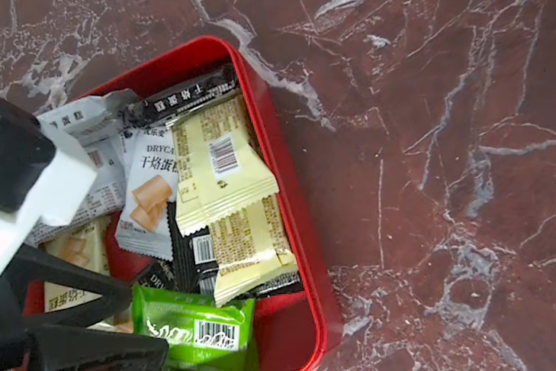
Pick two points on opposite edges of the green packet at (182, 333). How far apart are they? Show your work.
Real span: about 6.9 cm
Endpoints: (134, 328), (253, 342)
Span in the image = sqrt((253 - 134)^2 + (342 - 328)^2) = 120 px
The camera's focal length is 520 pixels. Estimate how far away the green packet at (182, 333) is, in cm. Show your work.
Distance from the camera = focal length * real span / span in the image = 520 * 6.9 / 120 = 29.9 cm
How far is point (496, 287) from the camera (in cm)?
28.6
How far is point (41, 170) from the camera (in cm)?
19.7
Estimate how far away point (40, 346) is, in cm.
21.2
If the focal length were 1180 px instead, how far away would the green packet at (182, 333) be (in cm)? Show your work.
Distance from the camera = focal length * real span / span in the image = 1180 * 6.9 / 120 = 67.8 cm
